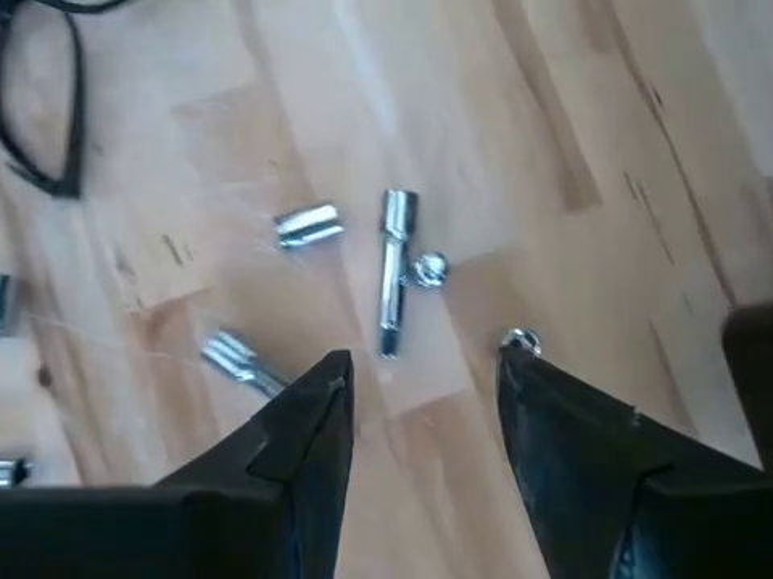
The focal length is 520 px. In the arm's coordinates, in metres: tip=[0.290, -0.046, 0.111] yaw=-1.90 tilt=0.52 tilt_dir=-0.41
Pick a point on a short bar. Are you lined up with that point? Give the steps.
Short bar: at (395, 264)
Where the gripper would land: (382, 371)
Gap right in the image: about 0.005 m
Gap up in the image: about 0.045 m
Image right, in the arm's axes = (cos(yaw), sin(yaw)) = (cos(-1.90), sin(-1.90)) = (-0.323, -0.946)
Image up, in the arm's axes = (-sin(yaw), cos(yaw)) = (0.946, -0.323)
Move = gap right * image right + gap up * image up = 0.005 * (-0.323, -0.946) + 0.045 * (0.946, -0.323) = (0.041, -0.019) m
Target = tip + move = (0.290, -0.046) + (0.041, -0.019) = (0.331, -0.065) m
Distance to move = sqrt(0.041^2 + (-0.019)^2) = 0.045 m
Lined up (within 0.02 m)? 0.045 >= 0.02, so no
